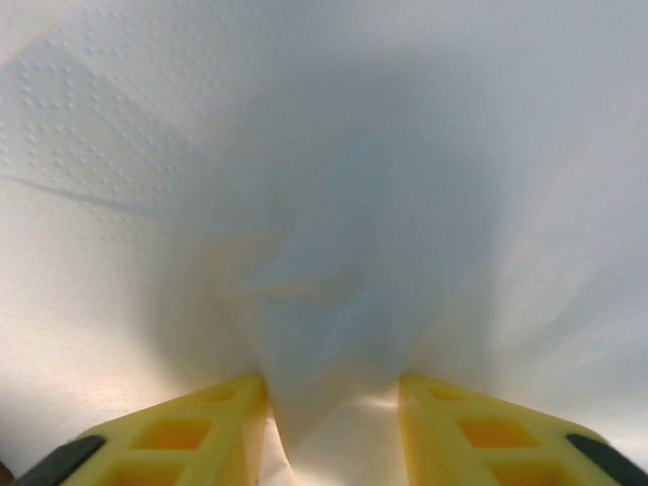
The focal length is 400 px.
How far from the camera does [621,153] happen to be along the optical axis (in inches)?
2.95

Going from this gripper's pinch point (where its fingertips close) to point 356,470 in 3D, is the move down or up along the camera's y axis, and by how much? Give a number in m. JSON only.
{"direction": "down", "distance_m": 0.018}

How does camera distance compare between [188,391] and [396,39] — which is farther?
[188,391]

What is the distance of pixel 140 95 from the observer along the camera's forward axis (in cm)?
6.4

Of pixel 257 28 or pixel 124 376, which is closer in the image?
pixel 257 28

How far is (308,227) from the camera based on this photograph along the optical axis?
0.077 m

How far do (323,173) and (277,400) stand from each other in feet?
0.163

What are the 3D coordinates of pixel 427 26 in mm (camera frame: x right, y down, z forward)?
(17, -37, 66)

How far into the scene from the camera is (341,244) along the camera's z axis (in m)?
0.078

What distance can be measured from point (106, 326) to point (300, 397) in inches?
1.67

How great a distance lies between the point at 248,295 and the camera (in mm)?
81

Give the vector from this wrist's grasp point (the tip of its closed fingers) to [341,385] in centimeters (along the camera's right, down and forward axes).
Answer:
(0.2, -0.5, -0.7)

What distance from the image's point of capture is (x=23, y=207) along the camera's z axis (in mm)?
68

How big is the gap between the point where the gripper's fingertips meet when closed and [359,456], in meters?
0.016

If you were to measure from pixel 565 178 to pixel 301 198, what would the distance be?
0.052 metres

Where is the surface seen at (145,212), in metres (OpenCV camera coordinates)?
(-0.033, -0.006, 0.073)

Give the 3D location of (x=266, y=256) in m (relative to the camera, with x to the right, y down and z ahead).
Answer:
(-0.012, 0.002, 0.079)

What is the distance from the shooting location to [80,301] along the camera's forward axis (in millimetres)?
76

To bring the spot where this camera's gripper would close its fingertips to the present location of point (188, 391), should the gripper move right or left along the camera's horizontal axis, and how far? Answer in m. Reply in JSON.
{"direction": "left", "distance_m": 0.032}

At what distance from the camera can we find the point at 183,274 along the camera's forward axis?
79mm

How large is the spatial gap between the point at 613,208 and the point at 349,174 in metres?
0.053

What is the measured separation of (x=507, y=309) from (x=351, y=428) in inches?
1.76

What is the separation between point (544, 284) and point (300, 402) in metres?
0.058

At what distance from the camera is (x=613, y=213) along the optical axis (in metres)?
0.078

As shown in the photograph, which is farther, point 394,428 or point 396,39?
point 394,428
